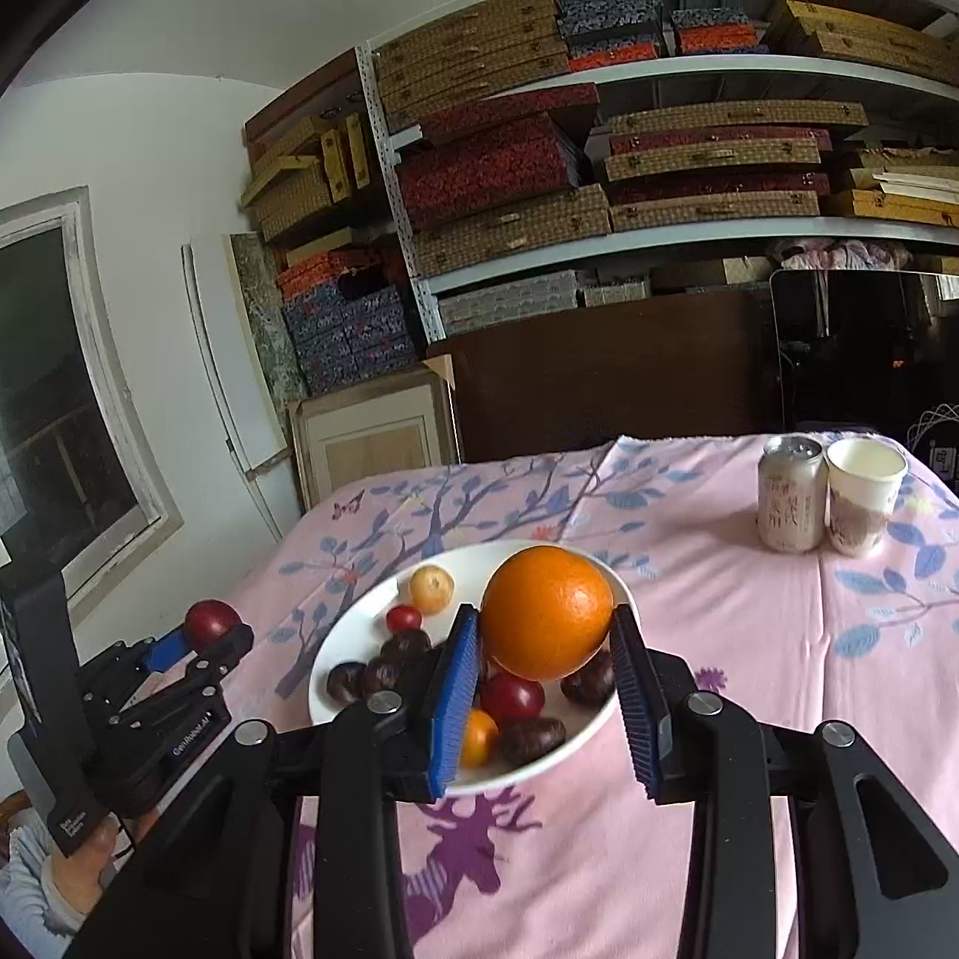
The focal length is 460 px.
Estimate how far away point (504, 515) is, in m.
0.528
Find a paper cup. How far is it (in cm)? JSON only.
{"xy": [869, 468], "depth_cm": 30.9}
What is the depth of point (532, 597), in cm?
11.2
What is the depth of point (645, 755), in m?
0.073
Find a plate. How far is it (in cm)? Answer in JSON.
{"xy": [357, 637], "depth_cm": 36.3}
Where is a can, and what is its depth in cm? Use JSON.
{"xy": [791, 471], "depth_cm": 33.0}
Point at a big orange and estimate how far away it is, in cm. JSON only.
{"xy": [545, 614], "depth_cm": 11.1}
